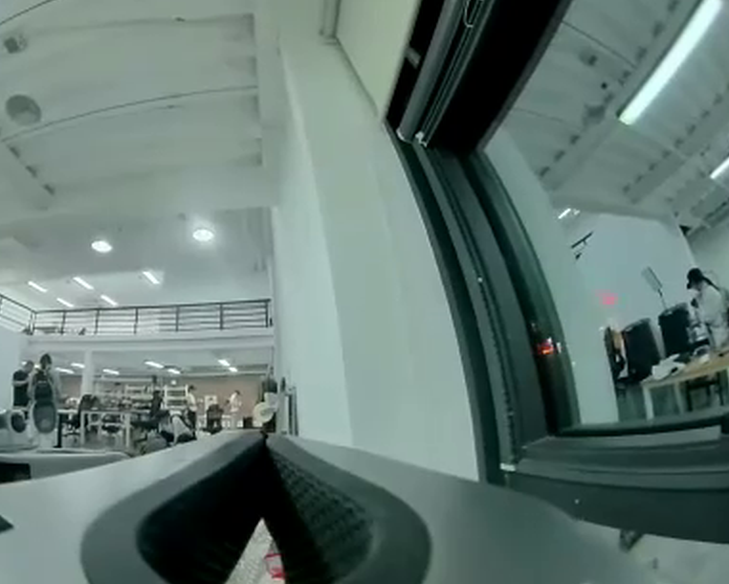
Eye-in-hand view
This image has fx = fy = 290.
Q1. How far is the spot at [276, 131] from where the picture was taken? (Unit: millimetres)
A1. About 1389 mm

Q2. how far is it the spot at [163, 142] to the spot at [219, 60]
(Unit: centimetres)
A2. About 66.5 cm

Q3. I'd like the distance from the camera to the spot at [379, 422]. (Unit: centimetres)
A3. About 49.5 cm

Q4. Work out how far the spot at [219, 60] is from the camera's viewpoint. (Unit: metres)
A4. About 1.060 m

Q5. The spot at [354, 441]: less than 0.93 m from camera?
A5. Yes

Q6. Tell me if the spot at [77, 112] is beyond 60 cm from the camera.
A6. Yes

